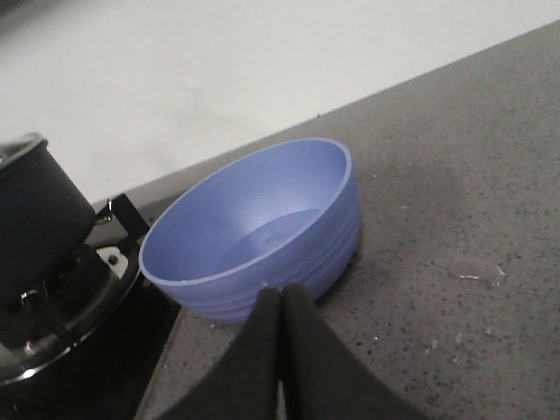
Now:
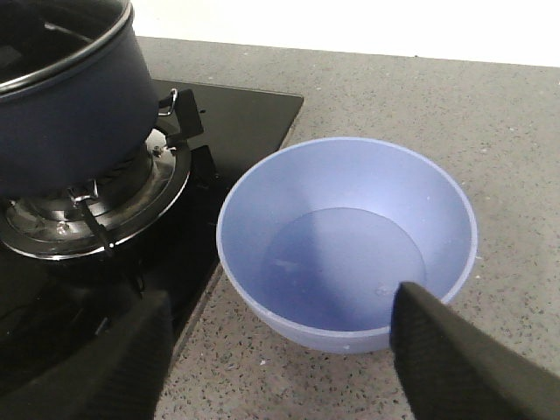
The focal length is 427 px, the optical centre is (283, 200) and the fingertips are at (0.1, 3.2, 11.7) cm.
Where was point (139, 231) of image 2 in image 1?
[100, 323]
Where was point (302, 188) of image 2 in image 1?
[228, 217]
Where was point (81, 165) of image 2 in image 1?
[25, 270]
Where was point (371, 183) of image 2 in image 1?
[283, 186]
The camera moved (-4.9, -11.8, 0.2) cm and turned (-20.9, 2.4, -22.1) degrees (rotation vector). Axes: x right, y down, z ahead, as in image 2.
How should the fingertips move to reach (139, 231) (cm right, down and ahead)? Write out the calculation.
Match in image 1: (100, 323)
Lens distortion: small
Corrected for the turn = (100, 323) rotated by (20.9, -2.4, 22.1) degrees = (77, 87)
Disparity in y = 87 - 231 = -144 px
Pixels from centre = 87 - 200 = -113 px
Depth = (focal length * move down - pixels from centre * move ahead) / disparity = (427 * (-11.8) - (-113) * 0.2) / (-144) = (-5038.6 - (-22.6)) / (-144) = -5016 / (-144) = 34.8 cm
Right of the camera = (x - centre x) * depth / focal length = (139 - 283) * 34.8 / 427 = -11.7 cm
Down from the camera = (y - centre y) * depth / focal length = (231 - 200) * 34.8 / 427 = 2.5 cm
From the fingertips = (right, down, depth) - fingertips = (-11.7, 2.5, 34.8) - (0.1, 3.2, 11.7) = (-11.8, -0.7, 23.1) cm
If I closed now, would that point be between the fingertips? no
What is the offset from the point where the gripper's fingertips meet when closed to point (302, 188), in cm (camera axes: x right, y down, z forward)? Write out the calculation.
Match in image 1: (228, 217)
Lens distortion: small
Corrected for the turn = (228, 217) rotated by (20.9, -2.4, 22.1) degrees = (235, 32)
Disparity in y = 32 - 188 = -156 px
Pixels from centre = 32 - 200 = -168 px
Depth = (focal length * move down - pixels from centre * move ahead) / disparity = (427 * (-11.8) - (-168) * 0.2) / (-156) = (-5038.6 - (-33.6)) / (-156) = -5005 / (-156) = 32.1 cm
Right of the camera = (x - centre x) * depth / focal length = (302 - 283) * 32.1 / 427 = 1.4 cm
Down from the camera = (y - centre y) * depth / focal length = (188 - 200) * 32.1 / 427 = -0.9 cm
From the fingertips = (right, down, depth) - fingertips = (1.4, -0.9, 32.1) - (0.1, 3.2, 11.7) = (1.3, -4.1, 20.4) cm
If I closed now, would that point be between the fingertips? no
